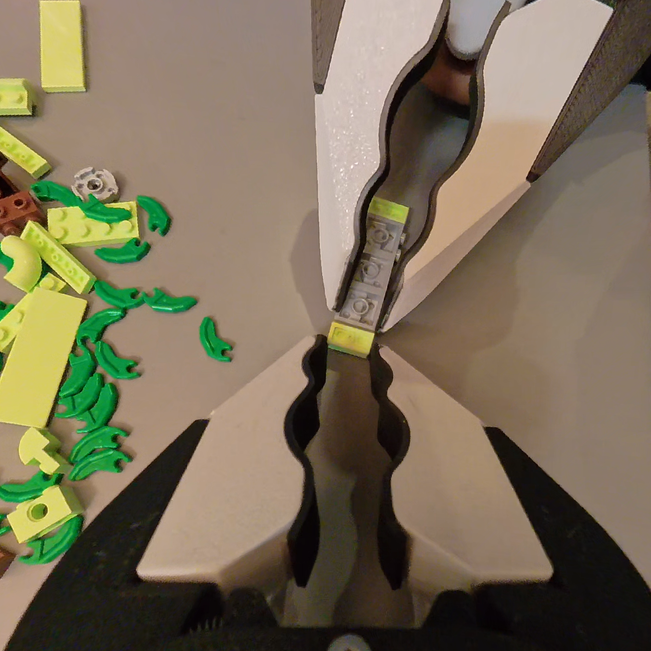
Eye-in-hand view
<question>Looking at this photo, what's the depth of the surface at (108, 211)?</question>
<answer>roughly 169 mm</answer>
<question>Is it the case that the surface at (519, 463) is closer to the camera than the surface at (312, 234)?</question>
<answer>yes</answer>
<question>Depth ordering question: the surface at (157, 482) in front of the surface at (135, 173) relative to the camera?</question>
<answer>yes</answer>
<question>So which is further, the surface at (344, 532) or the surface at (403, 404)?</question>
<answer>the surface at (344, 532)</answer>
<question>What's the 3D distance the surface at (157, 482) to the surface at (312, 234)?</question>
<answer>roughly 124 mm</answer>
